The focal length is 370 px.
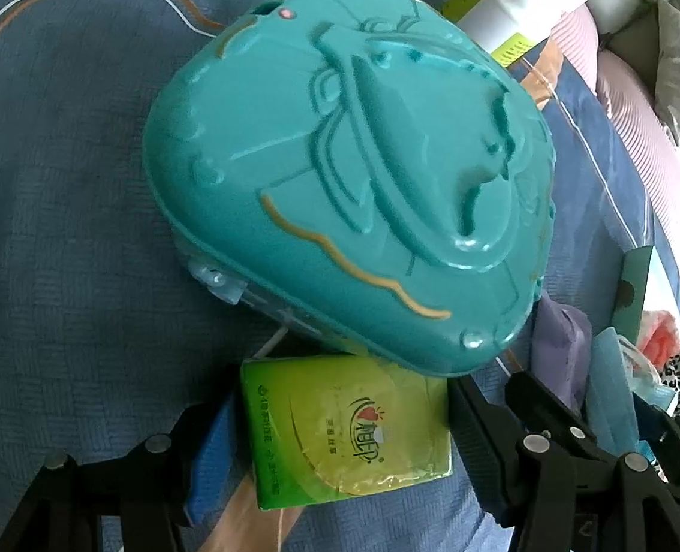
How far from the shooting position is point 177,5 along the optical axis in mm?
113

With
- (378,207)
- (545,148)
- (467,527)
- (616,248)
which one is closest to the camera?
(378,207)

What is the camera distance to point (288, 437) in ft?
0.322

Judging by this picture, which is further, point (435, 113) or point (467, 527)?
point (467, 527)

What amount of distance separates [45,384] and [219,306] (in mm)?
75

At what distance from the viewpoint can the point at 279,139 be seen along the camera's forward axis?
58mm

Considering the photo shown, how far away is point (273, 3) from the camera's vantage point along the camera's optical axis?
0.211ft

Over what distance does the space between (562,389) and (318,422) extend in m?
0.138

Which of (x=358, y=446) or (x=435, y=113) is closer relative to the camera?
(x=435, y=113)

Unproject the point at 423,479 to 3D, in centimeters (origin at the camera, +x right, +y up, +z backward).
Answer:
(2.7, -6.5, -10.3)

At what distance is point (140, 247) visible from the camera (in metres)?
0.120

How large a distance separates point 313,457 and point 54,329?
0.100 meters

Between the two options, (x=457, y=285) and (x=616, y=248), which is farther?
(x=616, y=248)

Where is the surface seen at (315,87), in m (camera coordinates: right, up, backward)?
(-0.005, 0.035, -0.062)

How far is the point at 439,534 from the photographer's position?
153mm

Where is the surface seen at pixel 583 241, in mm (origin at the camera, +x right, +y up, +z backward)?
(159, 23, -203)

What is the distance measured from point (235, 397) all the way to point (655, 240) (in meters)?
0.420

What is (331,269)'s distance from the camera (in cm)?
6.0

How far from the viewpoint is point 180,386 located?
12.1cm

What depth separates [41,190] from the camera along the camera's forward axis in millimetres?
102

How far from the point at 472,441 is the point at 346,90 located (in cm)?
9.3

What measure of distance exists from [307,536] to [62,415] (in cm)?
10.9

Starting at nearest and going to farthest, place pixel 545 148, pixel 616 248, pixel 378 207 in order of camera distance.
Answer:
pixel 378 207
pixel 545 148
pixel 616 248
